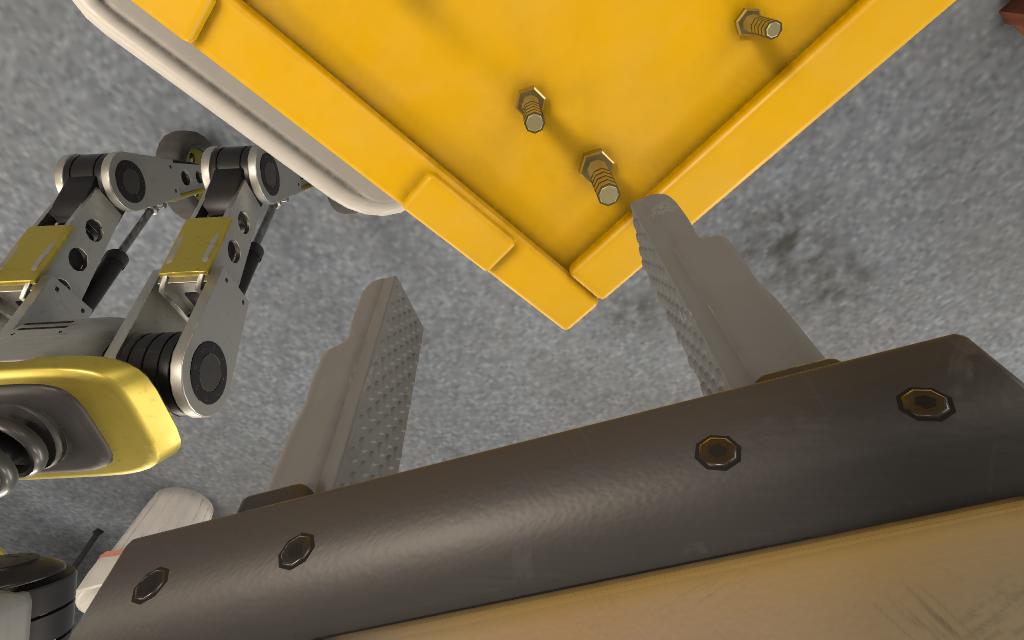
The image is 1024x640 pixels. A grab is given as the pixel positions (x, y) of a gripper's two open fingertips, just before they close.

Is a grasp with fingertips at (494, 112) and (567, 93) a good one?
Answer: Yes

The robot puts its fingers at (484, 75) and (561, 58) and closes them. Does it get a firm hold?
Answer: No

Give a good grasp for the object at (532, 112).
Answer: [[525, 75], [536, 135]]

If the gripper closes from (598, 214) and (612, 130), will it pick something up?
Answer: Yes

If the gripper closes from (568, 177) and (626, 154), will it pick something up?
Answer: Yes

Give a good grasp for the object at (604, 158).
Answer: [[597, 207], [602, 138]]

